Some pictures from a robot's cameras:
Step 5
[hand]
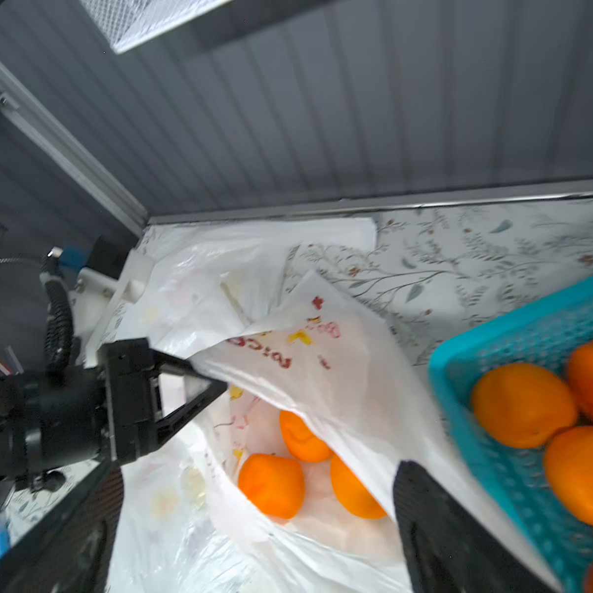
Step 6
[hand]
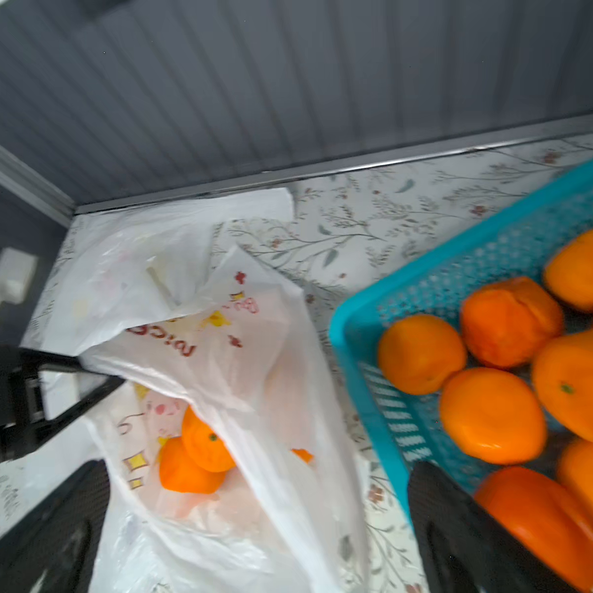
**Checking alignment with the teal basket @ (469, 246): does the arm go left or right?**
right

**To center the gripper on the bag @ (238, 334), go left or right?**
left

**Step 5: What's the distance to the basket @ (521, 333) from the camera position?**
28.8 centimetres

